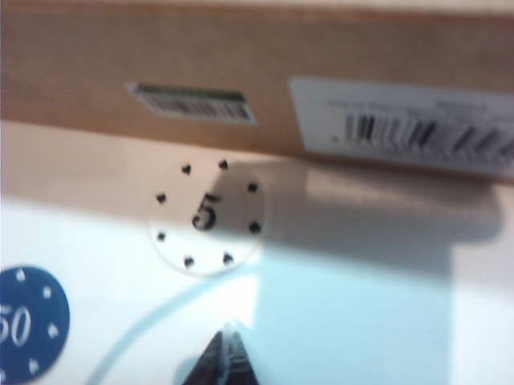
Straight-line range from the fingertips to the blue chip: 68 millimeters.
